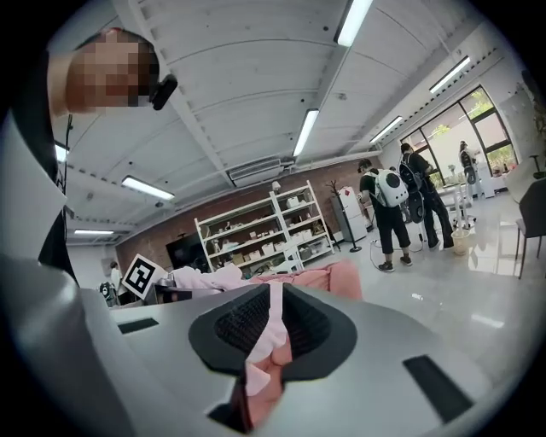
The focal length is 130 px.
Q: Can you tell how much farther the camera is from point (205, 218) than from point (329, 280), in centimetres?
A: ~363 centimeters.
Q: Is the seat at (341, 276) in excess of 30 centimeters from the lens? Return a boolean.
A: True
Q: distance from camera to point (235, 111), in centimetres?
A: ~179 centimeters.
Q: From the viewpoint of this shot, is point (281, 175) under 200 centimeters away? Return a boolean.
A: False
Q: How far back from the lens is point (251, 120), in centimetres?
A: ~213 centimeters.
